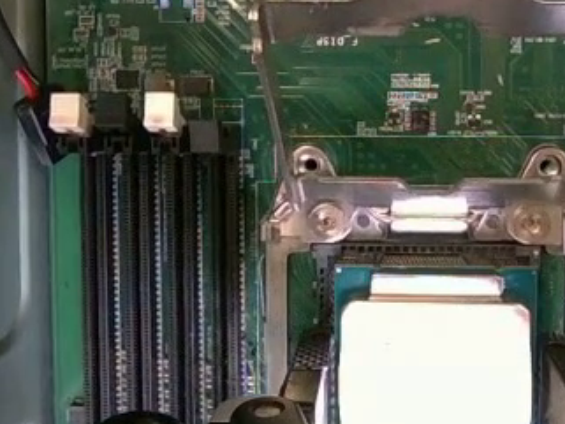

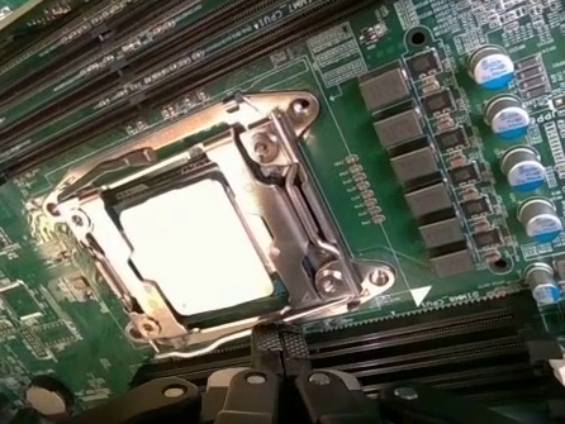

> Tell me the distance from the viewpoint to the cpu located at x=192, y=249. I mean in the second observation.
The depth is 6.0 inches.
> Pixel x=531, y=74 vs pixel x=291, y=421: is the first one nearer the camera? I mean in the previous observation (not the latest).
no
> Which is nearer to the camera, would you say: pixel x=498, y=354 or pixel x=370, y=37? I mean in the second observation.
Pixel x=370, y=37 is closest.
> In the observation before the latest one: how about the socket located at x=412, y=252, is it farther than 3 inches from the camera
yes
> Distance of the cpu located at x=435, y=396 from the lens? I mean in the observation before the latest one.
About 5.6 inches.
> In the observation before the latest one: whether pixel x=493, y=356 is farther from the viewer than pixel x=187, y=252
no
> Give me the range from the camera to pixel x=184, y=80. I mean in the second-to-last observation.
Around 6.5 inches.
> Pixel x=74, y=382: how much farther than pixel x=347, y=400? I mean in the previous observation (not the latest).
Something like 1.2 inches.
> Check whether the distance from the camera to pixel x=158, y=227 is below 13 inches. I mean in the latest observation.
yes
